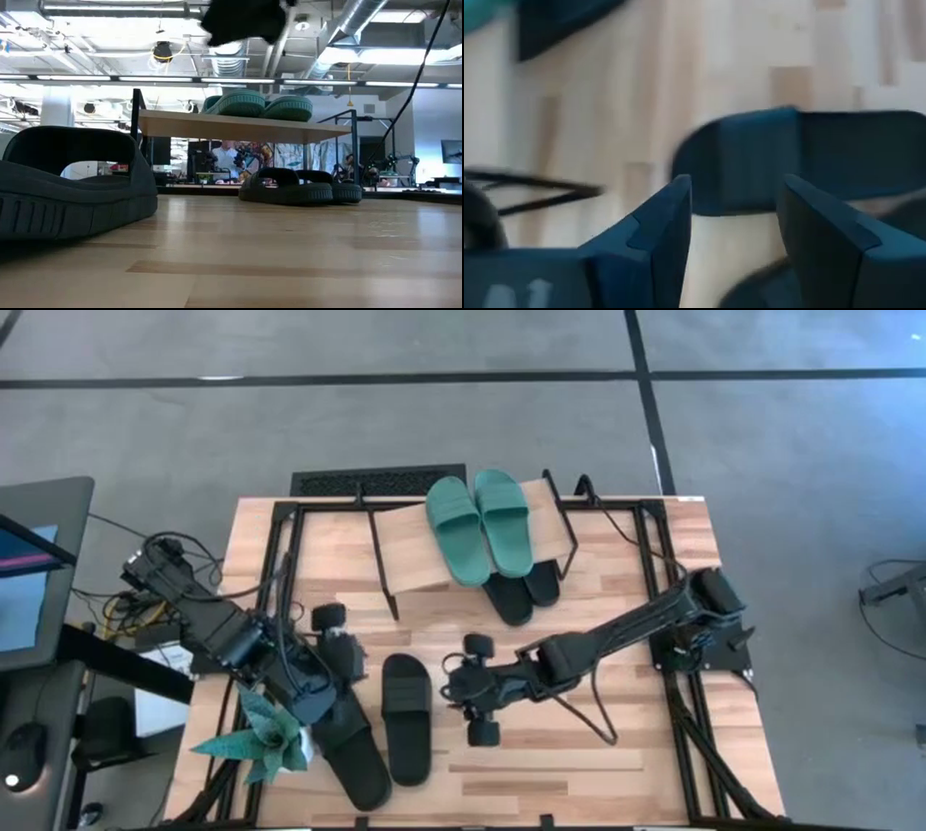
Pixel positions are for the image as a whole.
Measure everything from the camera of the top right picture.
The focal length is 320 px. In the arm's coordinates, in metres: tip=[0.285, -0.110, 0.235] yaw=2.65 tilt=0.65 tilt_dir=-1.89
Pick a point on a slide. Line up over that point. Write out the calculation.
Slide: at (814, 157)
Going straight down, the gripper lands at: (747, 214)
Error right in the picture ≈ 0.067 m
Error up in the picture ≈ 0.054 m
Picture right, in the arm's axes = (cos(yaw), sin(yaw)) = (cos(2.65), sin(2.65)) = (-0.882, 0.472)
Picture up, in the arm's axes = (-sin(yaw), cos(yaw)) = (-0.472, -0.882)
Move = error right × picture right + error up × picture up = 0.067 × (-0.882, 0.472) + 0.054 × (-0.472, -0.882) = (-0.085, -0.016) m
Goal = tip + move = (0.285, -0.110) + (-0.085, -0.016) = (0.200, -0.126) m
Length of the move = √((-0.085)² + (-0.016)²) = 0.086 m
Lined up already (within 0.02 m)? 0.086 ≥ 0.02, so no
